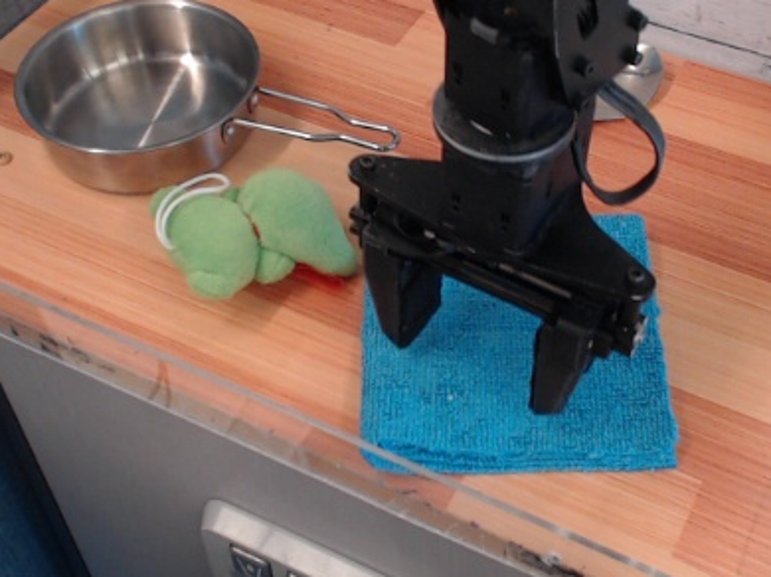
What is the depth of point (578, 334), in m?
0.35
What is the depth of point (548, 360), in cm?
36.6
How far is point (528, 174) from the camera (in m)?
0.33
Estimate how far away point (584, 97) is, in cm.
31.5
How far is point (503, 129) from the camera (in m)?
0.32
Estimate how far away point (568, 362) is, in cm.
36.2
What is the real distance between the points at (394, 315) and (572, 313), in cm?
6.8
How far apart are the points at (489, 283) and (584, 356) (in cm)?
3.8
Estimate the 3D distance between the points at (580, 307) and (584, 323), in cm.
0.6
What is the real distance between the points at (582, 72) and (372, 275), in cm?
11.5
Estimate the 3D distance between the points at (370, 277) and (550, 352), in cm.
6.5
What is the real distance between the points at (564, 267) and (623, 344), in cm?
3.1
